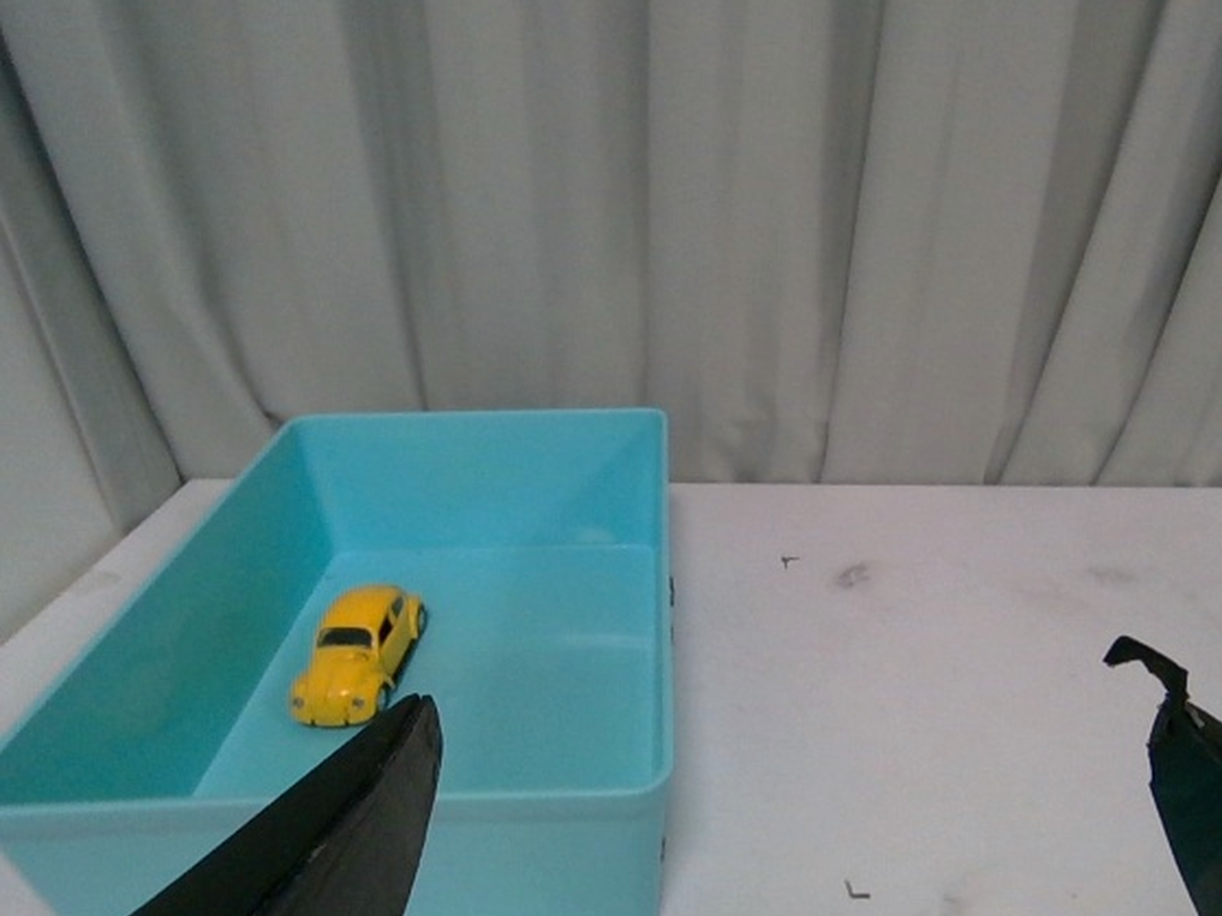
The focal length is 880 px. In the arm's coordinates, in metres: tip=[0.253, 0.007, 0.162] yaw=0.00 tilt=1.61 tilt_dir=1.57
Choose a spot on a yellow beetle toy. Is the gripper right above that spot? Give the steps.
Yellow beetle toy: pixel (361, 652)
Where the gripper would land: below the picture
Gap right in the picture ≈ -0.177 m
Gap up in the picture ≈ 0.286 m
Picture right, in the arm's axes = (cos(yaw), sin(yaw)) = (cos(0.00), sin(0.00)) = (1.000, 0.000)
Picture up, in the arm's axes = (-sin(yaw), cos(yaw)) = (0.000, 1.000)
Move = gap right × picture right + gap up × picture up = -0.177 × (1.000, 0.000) + 0.286 × (0.000, 1.000) = (-0.177, 0.286) m
Goal = tip + move = (0.253, 0.007) + (-0.177, 0.286) = (0.076, 0.293) m
Distance to move = √((-0.177)² + 0.286²) = 0.336 m
Lined up (within 0.02 m)? 0.336 ≥ 0.02, so no
